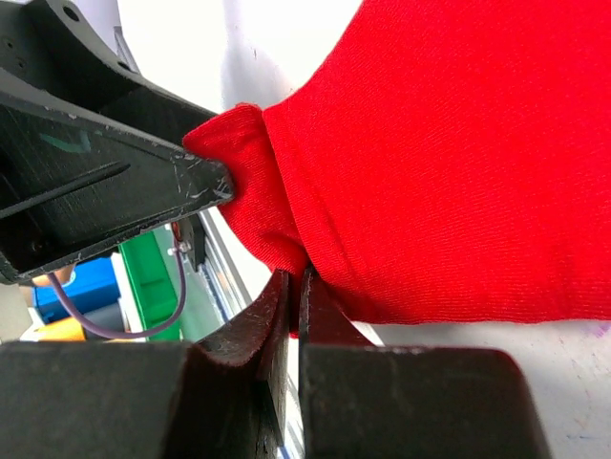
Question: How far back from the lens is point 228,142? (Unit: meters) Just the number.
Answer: 0.135

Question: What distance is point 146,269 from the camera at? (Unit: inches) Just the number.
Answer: 27.5

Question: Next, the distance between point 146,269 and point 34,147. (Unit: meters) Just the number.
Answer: 0.621

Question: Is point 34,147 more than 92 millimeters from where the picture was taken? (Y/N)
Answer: Y.

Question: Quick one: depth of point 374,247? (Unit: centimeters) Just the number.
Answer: 10.8

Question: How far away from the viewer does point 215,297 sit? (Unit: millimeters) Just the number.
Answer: 364

